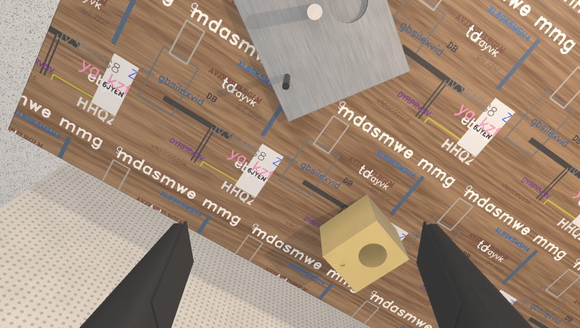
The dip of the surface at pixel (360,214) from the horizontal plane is 90°.
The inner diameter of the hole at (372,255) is 3 cm.
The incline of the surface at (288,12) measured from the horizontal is 0°.
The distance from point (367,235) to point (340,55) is 21 cm.
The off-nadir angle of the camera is 22°.
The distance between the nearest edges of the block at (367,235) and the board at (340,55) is 13 cm.
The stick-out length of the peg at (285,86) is 6 cm.
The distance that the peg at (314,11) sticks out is 6 cm.
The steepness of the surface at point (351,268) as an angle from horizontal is 0°.
